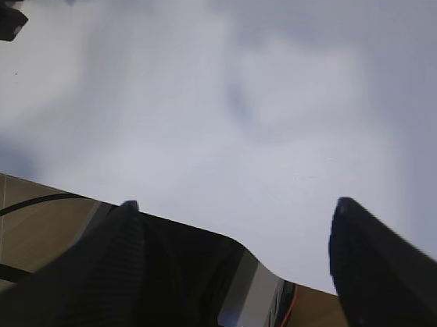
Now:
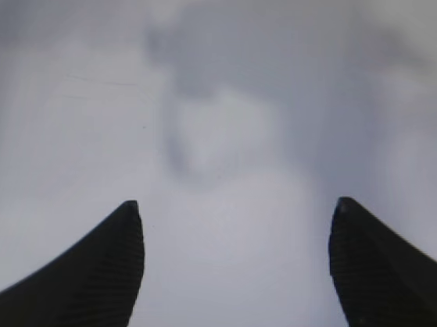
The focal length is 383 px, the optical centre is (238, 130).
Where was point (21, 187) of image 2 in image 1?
[122, 69]
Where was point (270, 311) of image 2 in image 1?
[332, 173]
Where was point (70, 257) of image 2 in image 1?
on the gripper
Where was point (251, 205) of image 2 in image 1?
[314, 78]
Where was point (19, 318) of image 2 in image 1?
on the gripper
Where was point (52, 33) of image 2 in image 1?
out of view
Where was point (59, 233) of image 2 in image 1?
[153, 107]
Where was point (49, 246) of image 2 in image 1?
[146, 118]
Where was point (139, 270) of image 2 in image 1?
on the gripper
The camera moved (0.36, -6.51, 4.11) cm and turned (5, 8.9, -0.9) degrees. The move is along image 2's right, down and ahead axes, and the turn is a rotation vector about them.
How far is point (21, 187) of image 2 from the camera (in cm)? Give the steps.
In image 1: (122, 69)
Lens distortion: small
With the camera's turn undone = (122, 69) rotated by (-5, -8.9, 0.9) degrees = (56, 98)
Parallax in y = 98 - 187 = -89 px
Pixels from centre = 98 - 130 = -32 px
Depth = (focal length * move down - pixels from centre * move ahead) / parallax = (383 * (-6.51) - (-32) * 4.11) / (-89) = (-2493.33 - (-131.52)) / (-89) = -2361.81 / (-89) = 26.5 cm
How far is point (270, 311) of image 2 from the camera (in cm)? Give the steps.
In image 1: (332, 173)
Lens distortion: small
With the camera's turn undone = (332, 173) rotated by (-5, -8.9, 0.9) degrees = (271, 207)
Parallax in y = 207 - 311 = -104 px
Pixels from centre = 207 - 130 = 77 px
Depth = (focal length * move down - pixels from centre * move ahead) / parallax = (383 * (-6.51) - 77 * 4.11) / (-104) = (-2493.33 - 316.47) / (-104) = -2809.8 / (-104) = 27.0 cm
